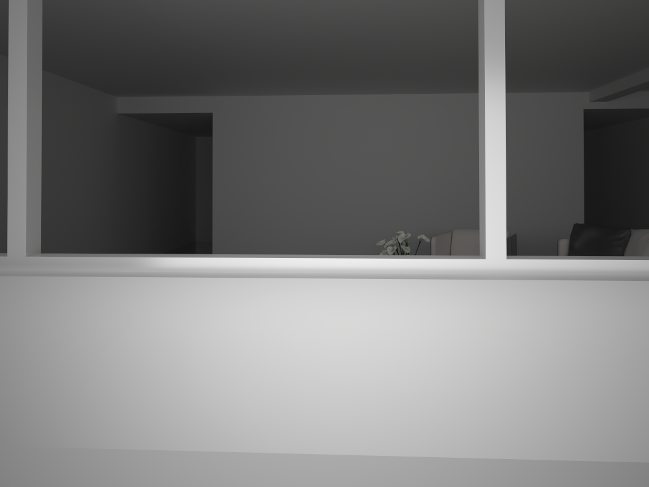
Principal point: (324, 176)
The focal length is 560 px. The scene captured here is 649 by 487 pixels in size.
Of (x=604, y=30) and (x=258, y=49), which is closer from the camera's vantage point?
(x=604, y=30)

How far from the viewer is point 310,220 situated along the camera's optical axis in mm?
7930

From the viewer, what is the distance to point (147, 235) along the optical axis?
30.4 feet

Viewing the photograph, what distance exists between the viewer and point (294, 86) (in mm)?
7263

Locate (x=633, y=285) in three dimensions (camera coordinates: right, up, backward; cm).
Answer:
(137, -48, -247)

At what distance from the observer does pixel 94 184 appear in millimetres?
7397

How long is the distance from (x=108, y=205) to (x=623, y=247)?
20.9 feet

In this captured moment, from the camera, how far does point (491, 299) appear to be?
2503 millimetres

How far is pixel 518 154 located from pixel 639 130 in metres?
2.69

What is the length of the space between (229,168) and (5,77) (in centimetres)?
319

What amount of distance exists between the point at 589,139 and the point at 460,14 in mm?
7923

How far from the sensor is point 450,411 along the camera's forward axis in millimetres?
2505

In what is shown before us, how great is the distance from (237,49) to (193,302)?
322 cm

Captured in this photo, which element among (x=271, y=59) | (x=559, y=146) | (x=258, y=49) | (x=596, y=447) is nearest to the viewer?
(x=596, y=447)

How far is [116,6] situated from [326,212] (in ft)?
15.0

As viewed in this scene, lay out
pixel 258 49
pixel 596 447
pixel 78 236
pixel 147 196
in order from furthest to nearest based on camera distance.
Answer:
pixel 147 196
pixel 78 236
pixel 258 49
pixel 596 447

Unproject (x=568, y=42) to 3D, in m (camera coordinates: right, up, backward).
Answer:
(2.21, 1.21, -5.04)

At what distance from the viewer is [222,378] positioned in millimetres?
2565

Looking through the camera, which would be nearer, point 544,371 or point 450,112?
point 544,371

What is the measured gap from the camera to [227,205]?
800 cm

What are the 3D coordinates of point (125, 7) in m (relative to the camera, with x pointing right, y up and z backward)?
(-1.44, 1.21, -4.02)

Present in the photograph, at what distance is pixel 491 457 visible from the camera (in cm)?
249
